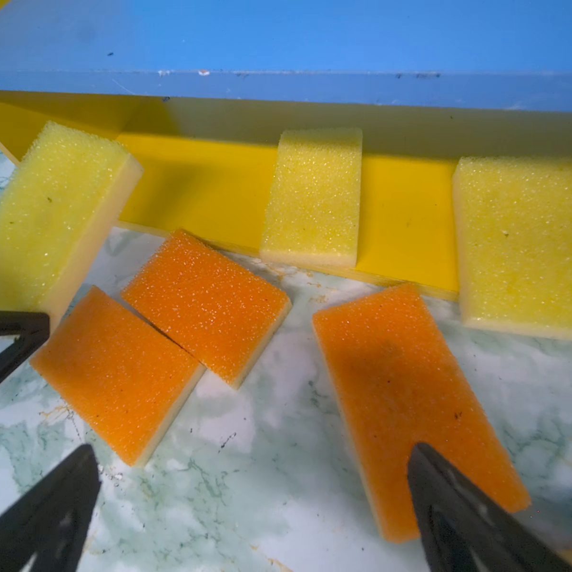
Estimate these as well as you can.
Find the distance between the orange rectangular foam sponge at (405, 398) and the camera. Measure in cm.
17.9 cm
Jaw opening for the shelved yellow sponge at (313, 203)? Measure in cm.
6.6 cm
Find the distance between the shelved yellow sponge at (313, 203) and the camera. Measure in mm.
241 mm
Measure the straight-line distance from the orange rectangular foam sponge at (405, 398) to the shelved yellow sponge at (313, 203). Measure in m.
0.136 m
